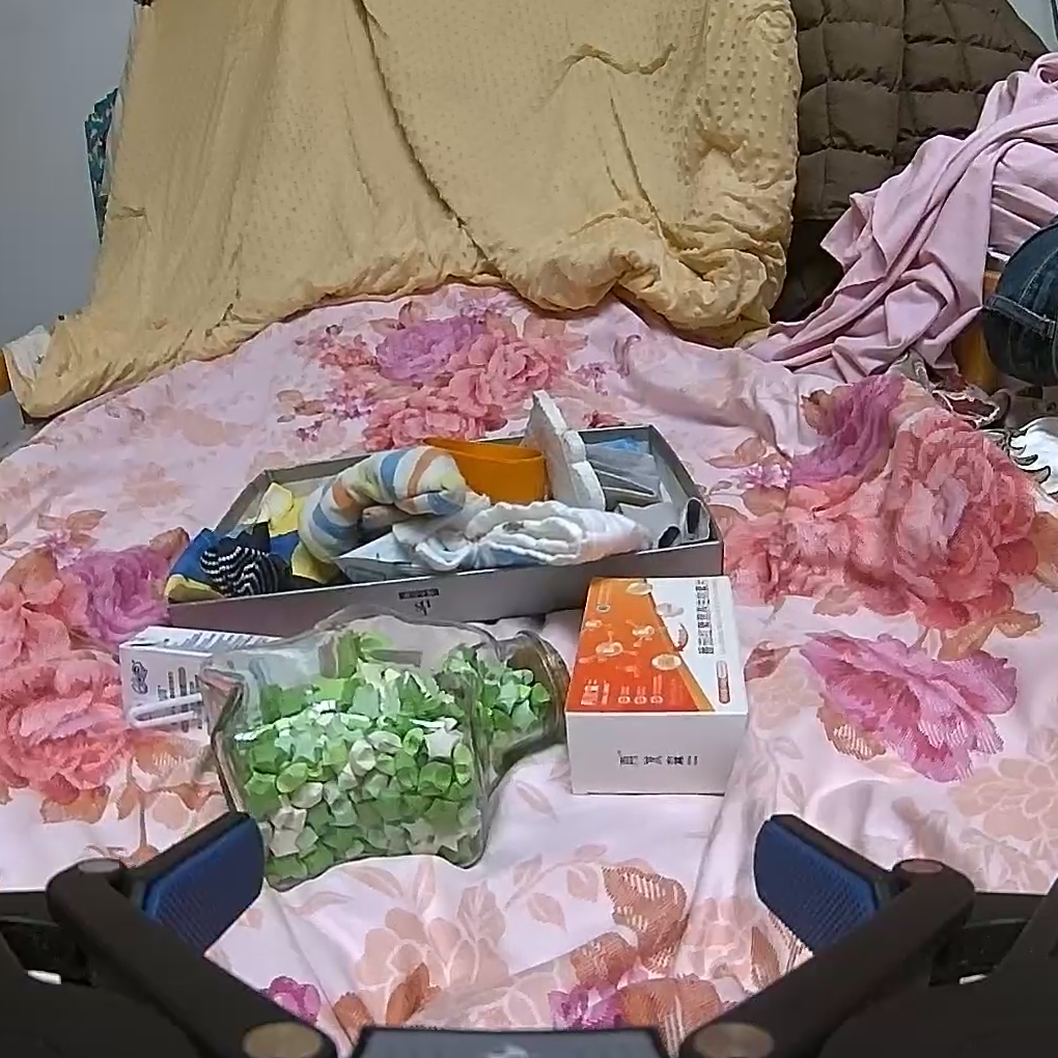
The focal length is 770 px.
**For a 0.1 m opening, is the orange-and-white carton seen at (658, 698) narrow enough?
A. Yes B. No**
A

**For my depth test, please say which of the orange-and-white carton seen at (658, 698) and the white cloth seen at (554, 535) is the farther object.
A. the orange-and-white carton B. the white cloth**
B

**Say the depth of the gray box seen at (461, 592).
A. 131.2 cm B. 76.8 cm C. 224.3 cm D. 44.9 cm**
D

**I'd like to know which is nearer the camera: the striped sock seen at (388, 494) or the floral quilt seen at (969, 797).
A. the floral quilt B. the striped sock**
A

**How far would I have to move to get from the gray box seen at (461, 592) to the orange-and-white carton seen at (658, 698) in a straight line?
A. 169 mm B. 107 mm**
A

